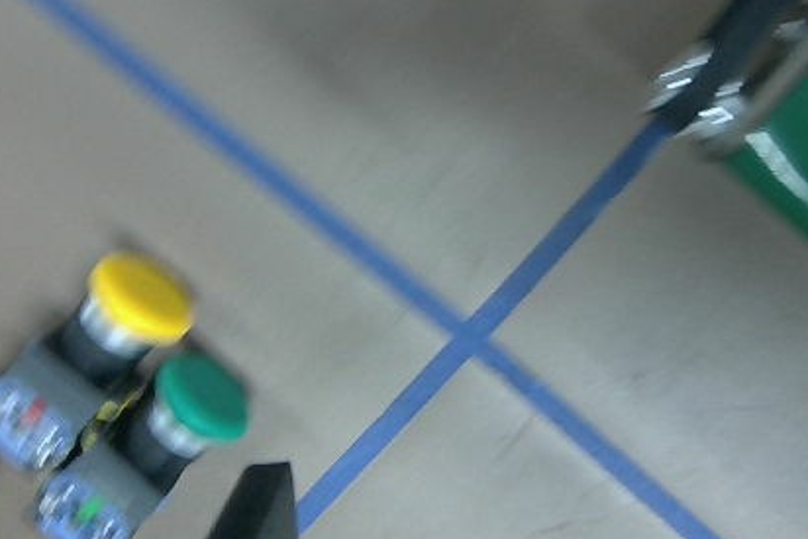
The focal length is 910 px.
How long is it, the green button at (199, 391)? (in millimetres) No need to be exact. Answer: 37 mm
